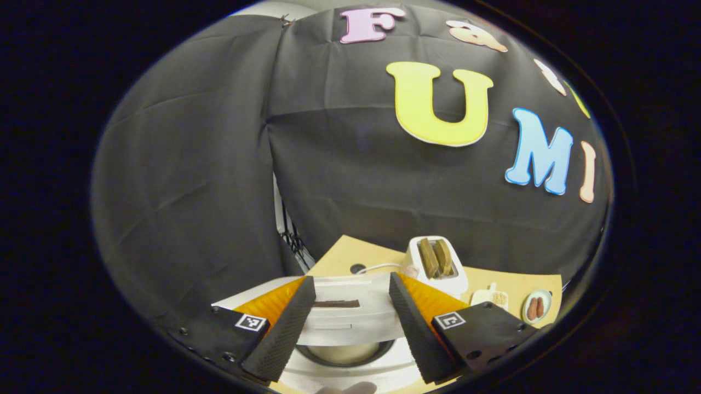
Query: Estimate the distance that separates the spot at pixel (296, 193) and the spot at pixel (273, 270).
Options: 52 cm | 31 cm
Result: 52 cm
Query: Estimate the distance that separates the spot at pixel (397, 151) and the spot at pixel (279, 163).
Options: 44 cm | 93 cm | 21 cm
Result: 44 cm
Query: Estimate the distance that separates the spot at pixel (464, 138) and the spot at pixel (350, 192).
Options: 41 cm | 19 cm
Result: 41 cm
